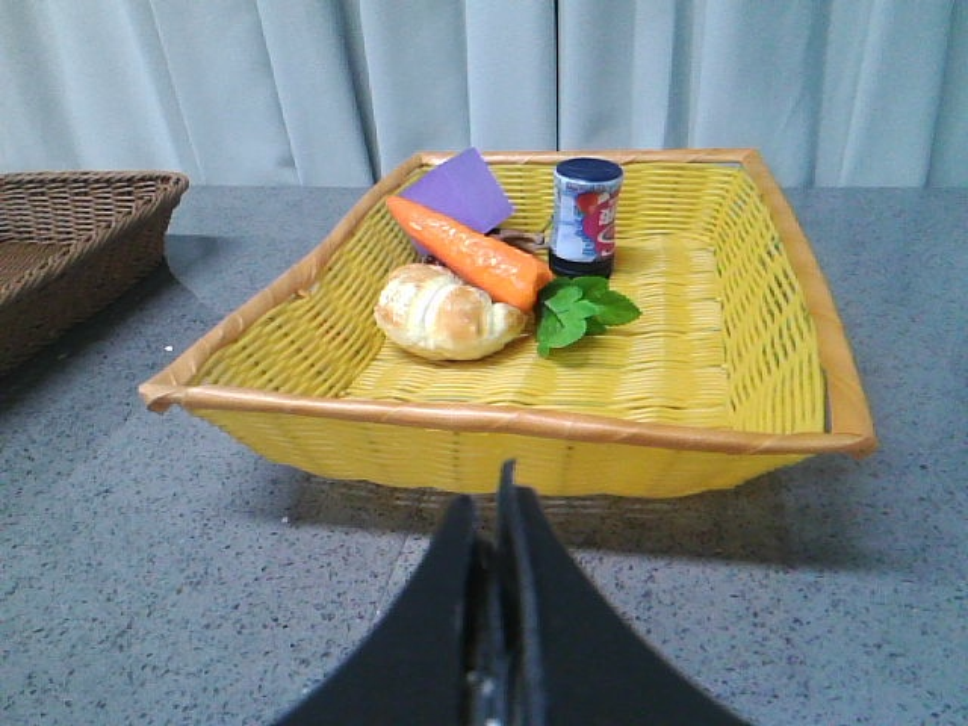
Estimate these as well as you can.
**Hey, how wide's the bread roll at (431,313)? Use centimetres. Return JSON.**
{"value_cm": 5}

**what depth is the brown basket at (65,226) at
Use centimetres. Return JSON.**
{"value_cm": 66}

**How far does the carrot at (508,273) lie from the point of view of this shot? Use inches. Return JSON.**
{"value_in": 18}

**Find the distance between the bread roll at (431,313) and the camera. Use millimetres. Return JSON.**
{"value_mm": 429}

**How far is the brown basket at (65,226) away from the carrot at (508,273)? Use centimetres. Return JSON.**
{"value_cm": 43}

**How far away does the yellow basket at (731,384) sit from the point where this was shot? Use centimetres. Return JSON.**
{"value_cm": 41}

